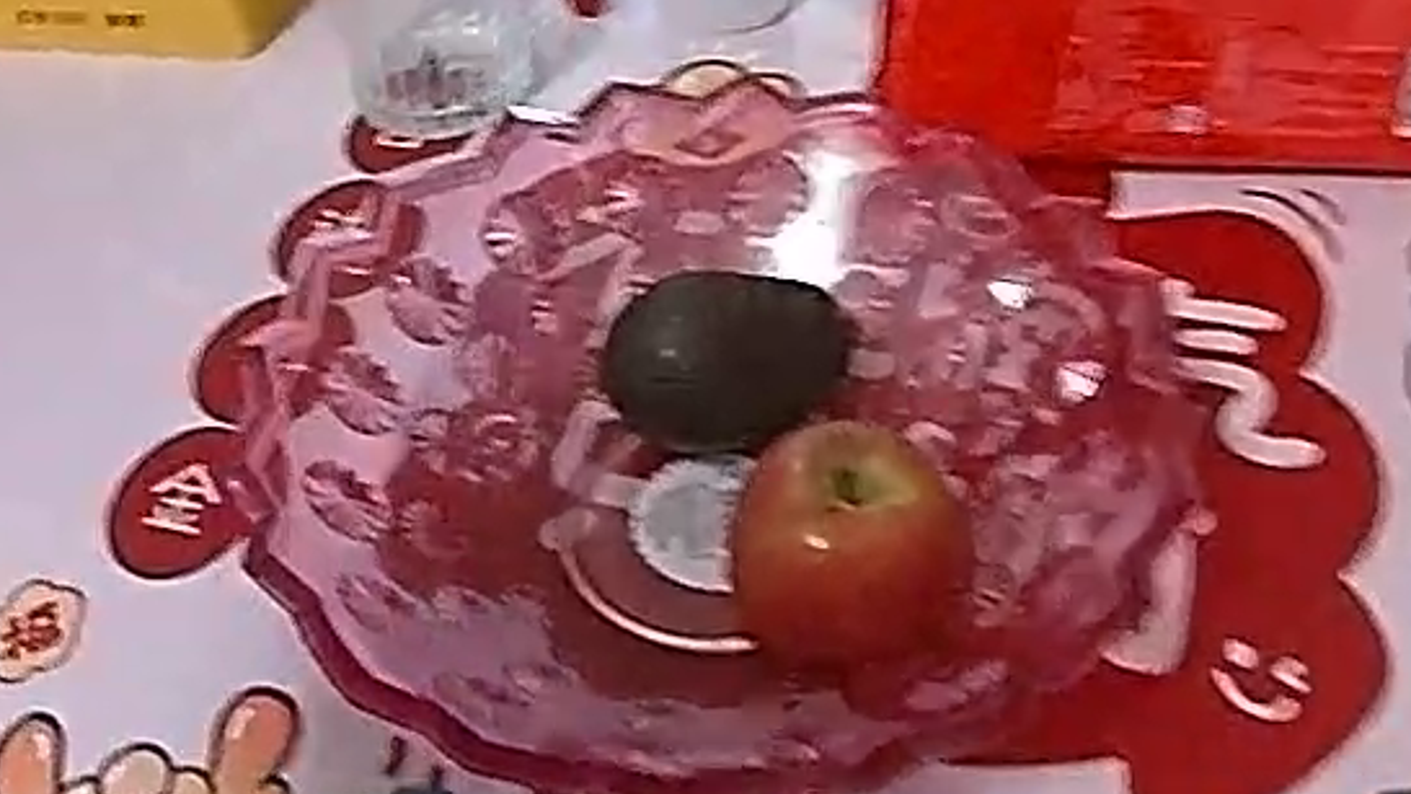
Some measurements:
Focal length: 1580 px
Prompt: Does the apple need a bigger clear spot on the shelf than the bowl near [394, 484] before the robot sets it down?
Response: No.

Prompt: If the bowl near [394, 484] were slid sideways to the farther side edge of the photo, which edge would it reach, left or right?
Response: Right.

